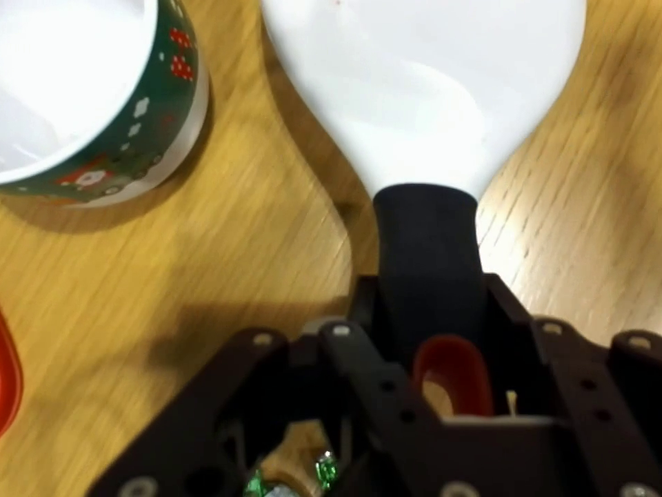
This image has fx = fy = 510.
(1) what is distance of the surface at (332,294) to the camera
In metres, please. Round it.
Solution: Around 0.25m.
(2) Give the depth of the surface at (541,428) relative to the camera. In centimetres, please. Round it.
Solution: About 9cm.
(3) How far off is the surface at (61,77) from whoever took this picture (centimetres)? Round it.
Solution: Depth: 26cm.
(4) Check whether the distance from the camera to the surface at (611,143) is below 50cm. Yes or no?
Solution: Yes.
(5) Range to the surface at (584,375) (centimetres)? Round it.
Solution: Roughly 10cm.
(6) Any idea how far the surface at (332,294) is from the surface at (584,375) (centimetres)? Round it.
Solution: Roughly 16cm in a straight line.
